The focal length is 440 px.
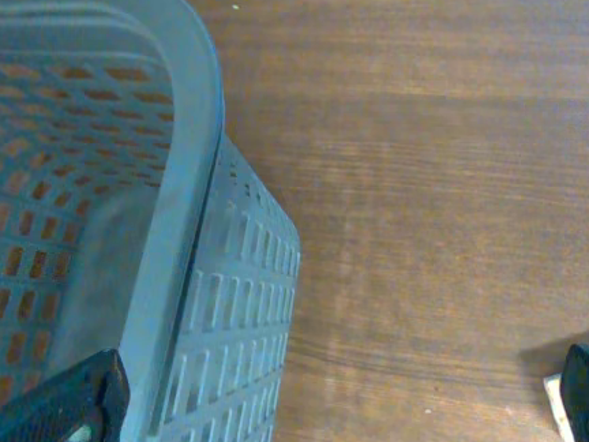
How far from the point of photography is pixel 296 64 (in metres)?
0.485

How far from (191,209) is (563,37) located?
42.1 centimetres

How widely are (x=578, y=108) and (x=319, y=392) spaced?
35.4cm

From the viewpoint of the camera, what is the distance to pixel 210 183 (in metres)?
0.160

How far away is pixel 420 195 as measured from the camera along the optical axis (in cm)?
41.0

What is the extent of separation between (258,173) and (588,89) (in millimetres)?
332

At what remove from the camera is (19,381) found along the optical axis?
0.411m

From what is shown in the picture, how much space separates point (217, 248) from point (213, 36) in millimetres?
397

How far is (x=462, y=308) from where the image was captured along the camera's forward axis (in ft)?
1.236

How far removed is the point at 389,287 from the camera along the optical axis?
0.402 m

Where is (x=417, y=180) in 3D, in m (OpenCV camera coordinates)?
(0.119, -0.039, 0.414)

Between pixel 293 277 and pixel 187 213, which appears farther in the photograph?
pixel 293 277

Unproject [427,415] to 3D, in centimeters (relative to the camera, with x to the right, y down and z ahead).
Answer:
(11.4, 16.6, 36.8)

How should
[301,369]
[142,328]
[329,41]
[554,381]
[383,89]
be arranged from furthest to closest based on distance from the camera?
1. [329,41]
2. [383,89]
3. [301,369]
4. [554,381]
5. [142,328]

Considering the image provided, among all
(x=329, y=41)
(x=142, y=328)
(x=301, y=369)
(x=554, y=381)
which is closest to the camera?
(x=142, y=328)

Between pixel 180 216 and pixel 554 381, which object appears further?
pixel 554 381

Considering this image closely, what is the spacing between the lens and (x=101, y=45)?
0.699 ft

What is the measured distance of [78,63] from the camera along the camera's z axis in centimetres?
23.6

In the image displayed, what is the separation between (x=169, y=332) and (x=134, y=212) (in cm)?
35.0

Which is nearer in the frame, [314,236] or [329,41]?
[314,236]

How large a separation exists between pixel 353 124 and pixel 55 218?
11.51 inches

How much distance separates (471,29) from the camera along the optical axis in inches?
16.94

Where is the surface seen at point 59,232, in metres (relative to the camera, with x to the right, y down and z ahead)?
(-0.214, 0.010, 0.434)
